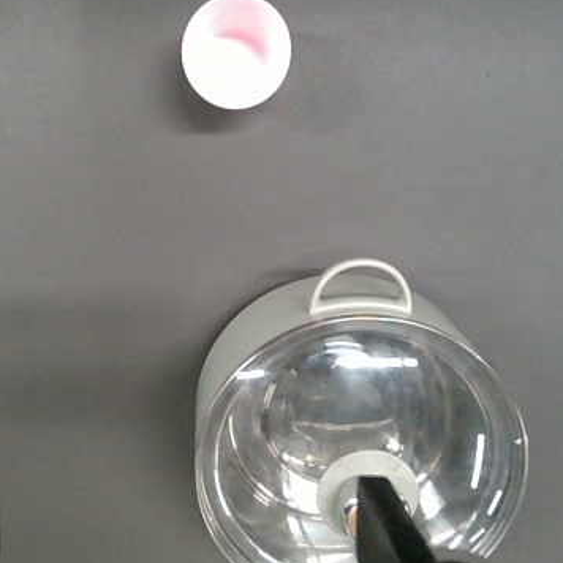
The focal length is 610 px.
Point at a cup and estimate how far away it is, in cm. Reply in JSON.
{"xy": [238, 43], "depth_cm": 49.3}
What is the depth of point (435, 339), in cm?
43.2
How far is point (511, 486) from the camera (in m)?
0.464
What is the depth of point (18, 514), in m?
0.610
